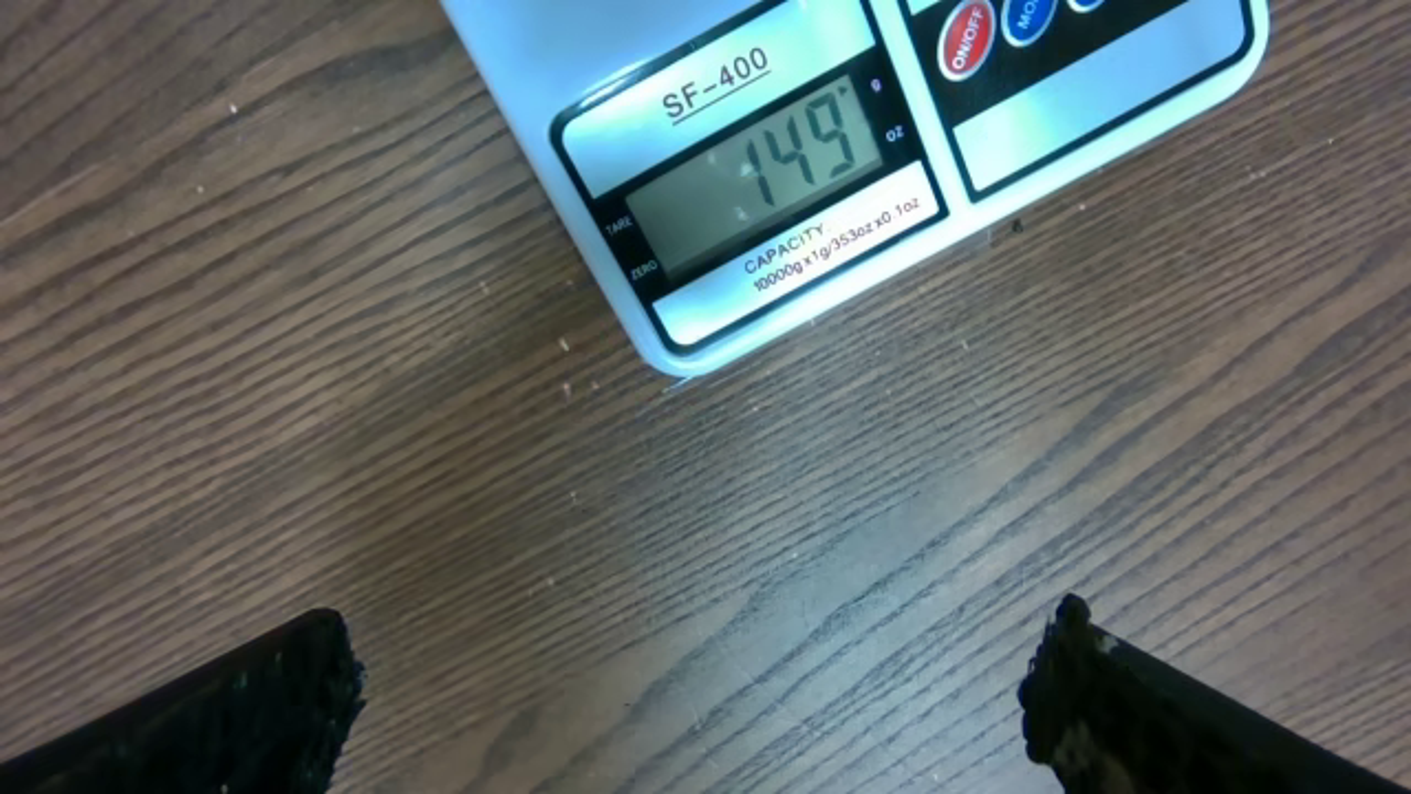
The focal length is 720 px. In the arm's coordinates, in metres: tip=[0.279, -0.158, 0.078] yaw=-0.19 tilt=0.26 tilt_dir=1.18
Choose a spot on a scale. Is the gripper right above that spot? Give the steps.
Scale: pixel (777, 144)
Going straight down, the gripper lands at: (685, 463)
Gap right in the image ≈ 0.017 m
Gap up in the image ≈ 0.074 m
Image right, in the arm's axes = (cos(yaw), sin(yaw)) = (cos(-0.19), sin(-0.19)) = (0.982, -0.189)
Image up, in the arm's axes = (-sin(yaw), cos(yaw)) = (0.189, 0.982)
Move = gap right · image right + gap up · image up = 0.017 · (0.982, -0.189) + 0.074 · (0.189, 0.982) = (0.031, 0.069) m
Target = tip + move = (0.279, -0.158) + (0.031, 0.069) = (0.310, -0.089) m
Distance to move = √(0.031² + 0.069²) = 0.076 m
Lined up (within 0.02 m)? 0.076 ≥ 0.02, so no
